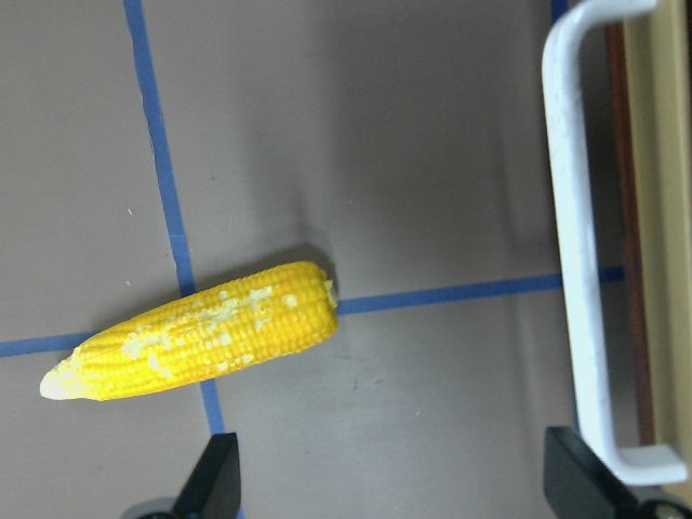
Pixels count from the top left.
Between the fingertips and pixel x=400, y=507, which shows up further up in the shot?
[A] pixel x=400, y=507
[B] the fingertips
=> [B] the fingertips
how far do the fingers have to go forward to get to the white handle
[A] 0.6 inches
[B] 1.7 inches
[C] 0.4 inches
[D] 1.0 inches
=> [D] 1.0 inches
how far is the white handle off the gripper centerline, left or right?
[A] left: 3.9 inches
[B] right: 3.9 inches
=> [B] right: 3.9 inches
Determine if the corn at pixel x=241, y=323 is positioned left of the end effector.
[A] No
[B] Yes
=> [B] Yes
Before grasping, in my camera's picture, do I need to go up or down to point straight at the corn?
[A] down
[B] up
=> [B] up
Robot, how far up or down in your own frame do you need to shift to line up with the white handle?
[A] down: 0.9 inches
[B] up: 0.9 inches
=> [A] down: 0.9 inches
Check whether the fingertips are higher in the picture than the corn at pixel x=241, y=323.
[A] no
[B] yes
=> [A] no
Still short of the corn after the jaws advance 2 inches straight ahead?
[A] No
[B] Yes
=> [B] Yes
